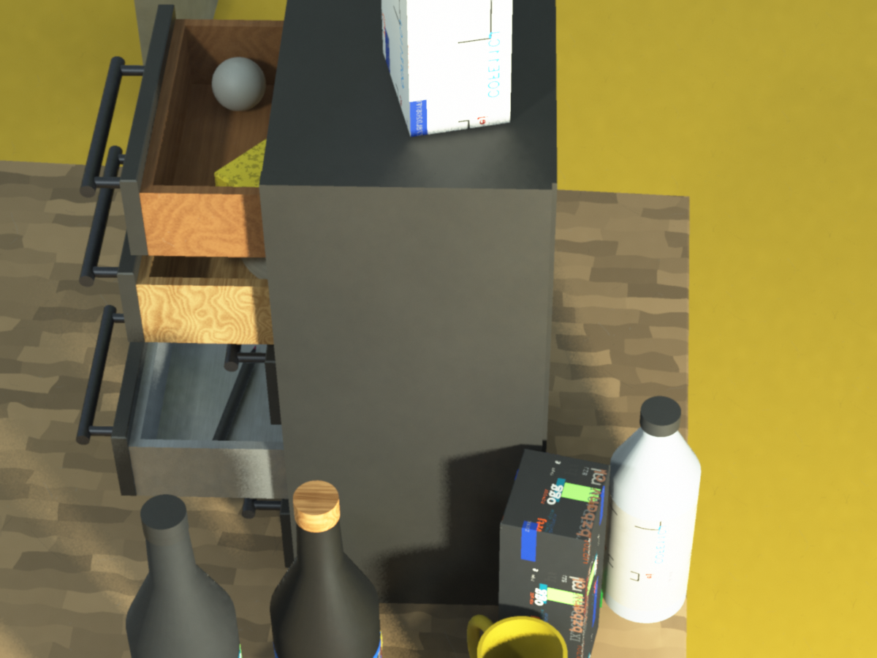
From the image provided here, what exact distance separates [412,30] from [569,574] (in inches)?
16.44

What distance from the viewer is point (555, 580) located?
1496 mm

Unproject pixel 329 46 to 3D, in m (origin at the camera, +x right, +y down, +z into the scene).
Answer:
(-0.077, -0.200, 1.459)

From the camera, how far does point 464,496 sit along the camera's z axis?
5.145 feet

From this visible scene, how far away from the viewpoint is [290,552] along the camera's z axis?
1.66m

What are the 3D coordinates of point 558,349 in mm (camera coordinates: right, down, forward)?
(109, 18, 1866)

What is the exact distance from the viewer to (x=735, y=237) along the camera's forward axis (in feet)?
10.07

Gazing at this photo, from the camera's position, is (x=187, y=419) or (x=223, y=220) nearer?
(x=223, y=220)

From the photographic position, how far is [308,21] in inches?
58.24

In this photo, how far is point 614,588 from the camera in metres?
1.64

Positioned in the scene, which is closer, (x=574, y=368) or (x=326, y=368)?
(x=326, y=368)

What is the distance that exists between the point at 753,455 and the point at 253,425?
48.95 inches

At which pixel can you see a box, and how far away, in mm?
[555,546], 1469 mm

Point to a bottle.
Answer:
[650,517]

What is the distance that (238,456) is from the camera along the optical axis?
1.58 metres

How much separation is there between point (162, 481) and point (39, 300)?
0.38 meters

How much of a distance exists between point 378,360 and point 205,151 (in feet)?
0.66

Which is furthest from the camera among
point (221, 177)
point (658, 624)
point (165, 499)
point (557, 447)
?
point (557, 447)

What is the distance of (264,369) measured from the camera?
170.9cm
